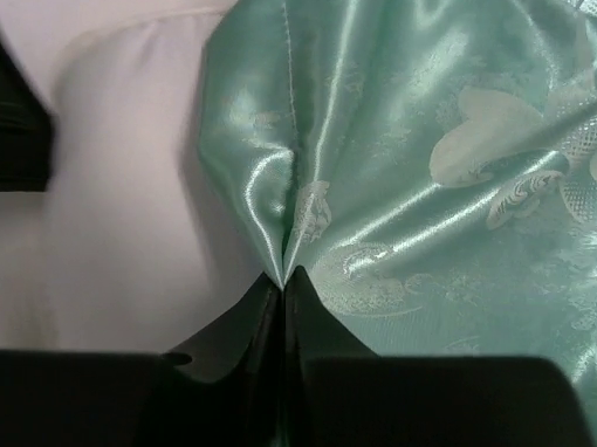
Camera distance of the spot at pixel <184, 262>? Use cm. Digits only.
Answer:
22.4
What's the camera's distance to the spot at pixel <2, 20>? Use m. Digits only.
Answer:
0.226
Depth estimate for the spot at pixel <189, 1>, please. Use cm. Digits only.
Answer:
25.0
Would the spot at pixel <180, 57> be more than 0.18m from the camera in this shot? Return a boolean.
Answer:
true
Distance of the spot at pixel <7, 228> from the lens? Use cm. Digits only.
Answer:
23.0
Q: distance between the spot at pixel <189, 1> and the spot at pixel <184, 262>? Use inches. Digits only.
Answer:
5.6
